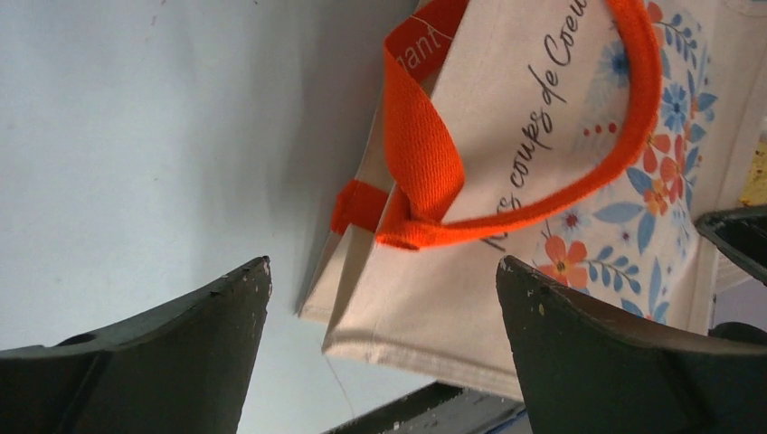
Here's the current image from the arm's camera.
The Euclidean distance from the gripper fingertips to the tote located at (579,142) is 16.7 cm.
